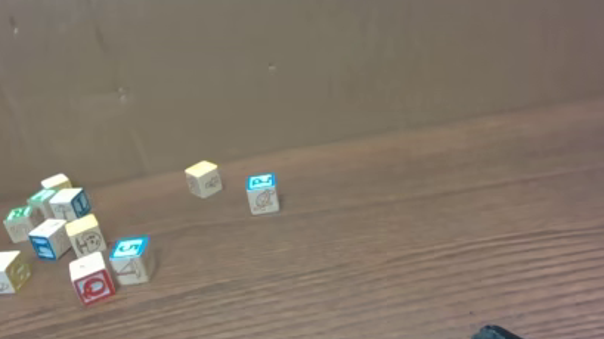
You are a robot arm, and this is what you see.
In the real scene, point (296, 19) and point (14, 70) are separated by 350 millimeters, point to point.
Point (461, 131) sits 591 millimeters from the camera.
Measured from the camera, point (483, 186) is 477 millimeters away.
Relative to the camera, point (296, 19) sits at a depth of 557 millimeters.
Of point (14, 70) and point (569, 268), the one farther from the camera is point (14, 70).
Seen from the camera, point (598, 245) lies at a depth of 380 millimeters.
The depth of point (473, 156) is 531 millimeters.
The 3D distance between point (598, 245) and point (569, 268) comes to 38 millimeters.
